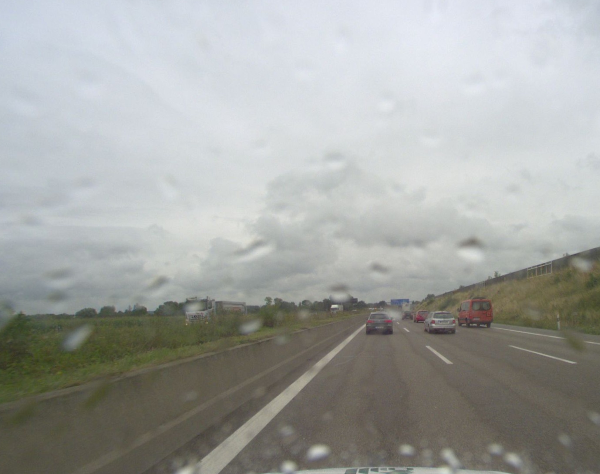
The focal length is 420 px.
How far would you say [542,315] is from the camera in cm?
3842

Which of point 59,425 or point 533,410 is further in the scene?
point 533,410

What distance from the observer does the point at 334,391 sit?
773cm

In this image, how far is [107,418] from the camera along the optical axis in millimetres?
3885

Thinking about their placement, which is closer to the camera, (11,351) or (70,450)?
(70,450)

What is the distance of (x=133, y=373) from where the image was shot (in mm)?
4517

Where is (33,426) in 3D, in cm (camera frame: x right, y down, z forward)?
(-182, 133, 315)

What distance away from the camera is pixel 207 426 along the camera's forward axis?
18.2ft

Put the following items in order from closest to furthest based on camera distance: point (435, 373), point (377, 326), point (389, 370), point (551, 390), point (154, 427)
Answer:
1. point (154, 427)
2. point (551, 390)
3. point (435, 373)
4. point (389, 370)
5. point (377, 326)

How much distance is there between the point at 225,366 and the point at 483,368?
6849 millimetres

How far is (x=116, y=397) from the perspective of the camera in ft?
13.4

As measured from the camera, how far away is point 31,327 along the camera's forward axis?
6049mm

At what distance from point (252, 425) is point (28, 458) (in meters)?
2.98

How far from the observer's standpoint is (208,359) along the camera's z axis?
6.15 meters

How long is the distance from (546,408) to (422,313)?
4411 centimetres

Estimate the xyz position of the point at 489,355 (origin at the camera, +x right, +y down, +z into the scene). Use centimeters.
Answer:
(628, 381, 1276)

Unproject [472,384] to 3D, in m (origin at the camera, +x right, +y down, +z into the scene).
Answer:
(3.49, 2.90, 7.71)

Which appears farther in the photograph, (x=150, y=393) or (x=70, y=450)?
(x=150, y=393)

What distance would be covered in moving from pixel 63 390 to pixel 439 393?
5.73 m

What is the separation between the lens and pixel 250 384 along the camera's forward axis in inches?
294

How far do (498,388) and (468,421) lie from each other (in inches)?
96.9

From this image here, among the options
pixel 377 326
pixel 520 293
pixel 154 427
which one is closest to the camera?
pixel 154 427

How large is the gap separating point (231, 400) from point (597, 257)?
52.0 meters
